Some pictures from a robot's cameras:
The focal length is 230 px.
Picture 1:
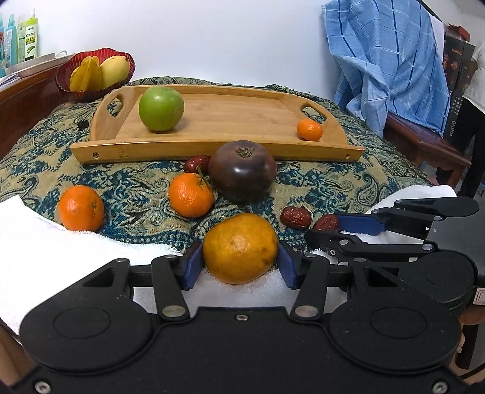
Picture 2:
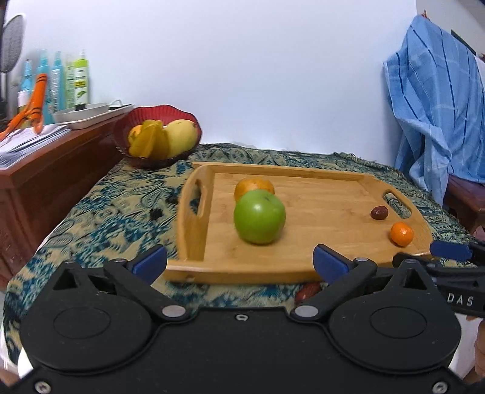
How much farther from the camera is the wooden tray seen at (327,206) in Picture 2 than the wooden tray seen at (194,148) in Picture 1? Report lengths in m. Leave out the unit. 0.109
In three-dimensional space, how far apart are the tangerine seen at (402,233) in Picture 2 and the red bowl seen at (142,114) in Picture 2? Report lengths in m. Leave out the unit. 0.640
